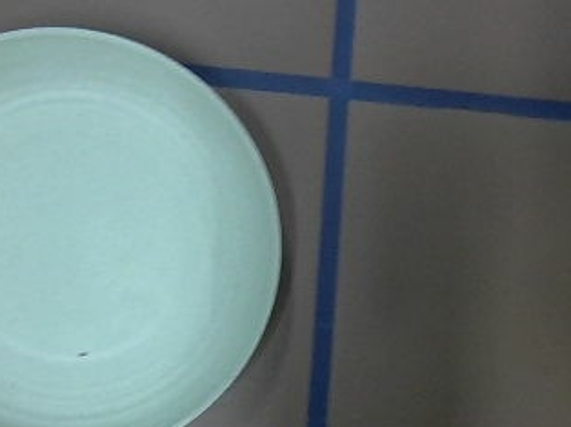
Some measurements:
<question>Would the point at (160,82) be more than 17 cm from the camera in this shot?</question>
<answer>yep</answer>
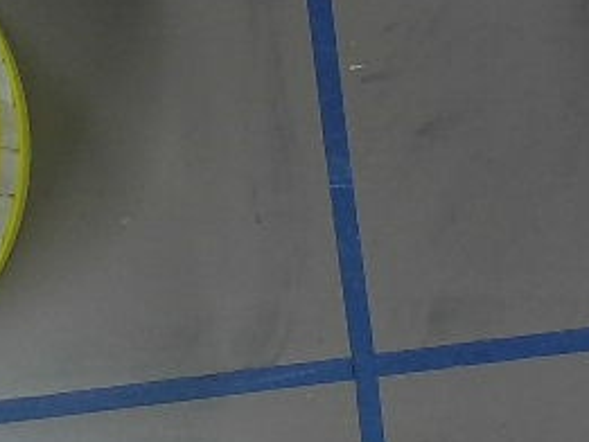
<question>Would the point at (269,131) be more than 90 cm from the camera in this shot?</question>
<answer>nope</answer>
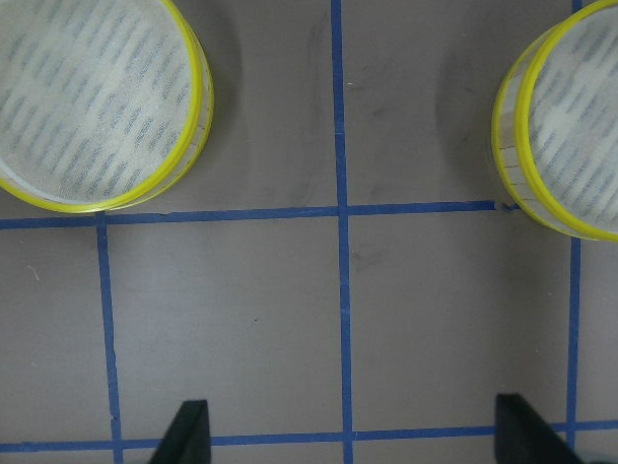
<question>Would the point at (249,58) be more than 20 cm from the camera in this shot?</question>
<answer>yep</answer>
